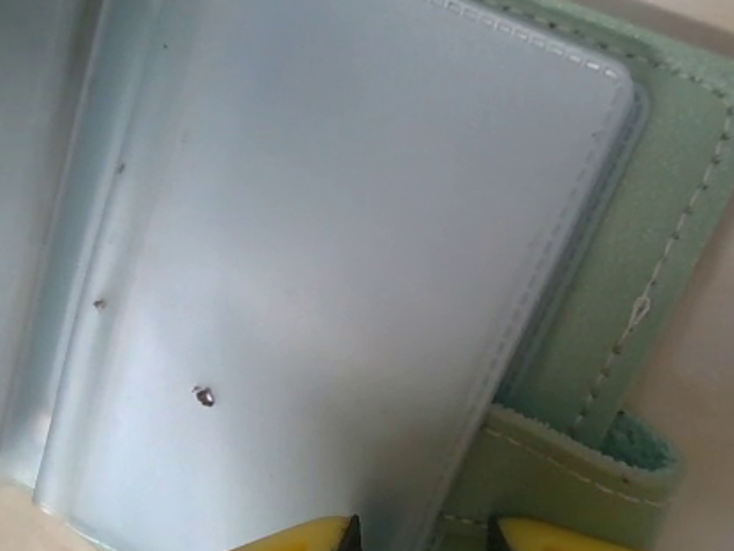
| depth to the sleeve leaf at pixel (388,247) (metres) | 0.09 |
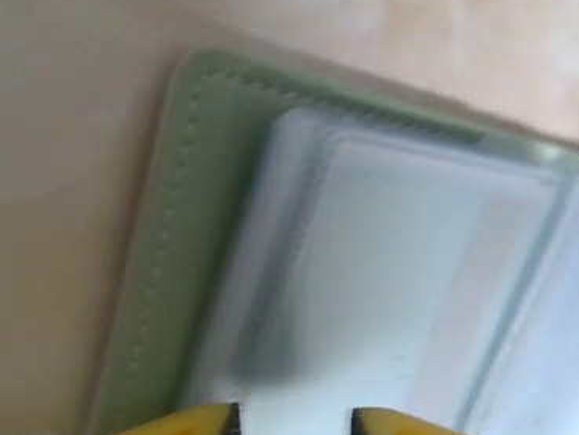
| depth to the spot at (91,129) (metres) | 0.08 |
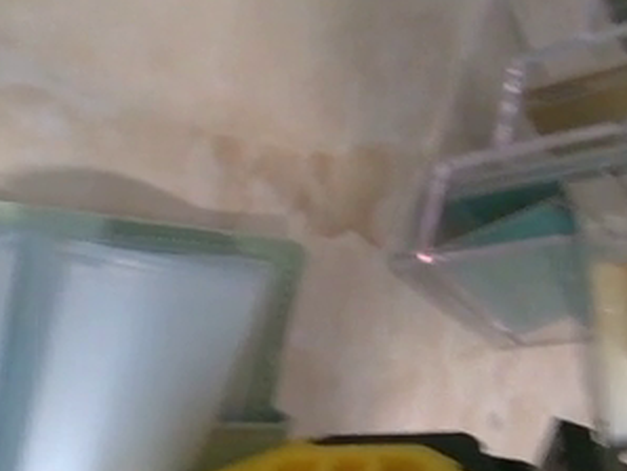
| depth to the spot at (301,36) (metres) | 0.20 |
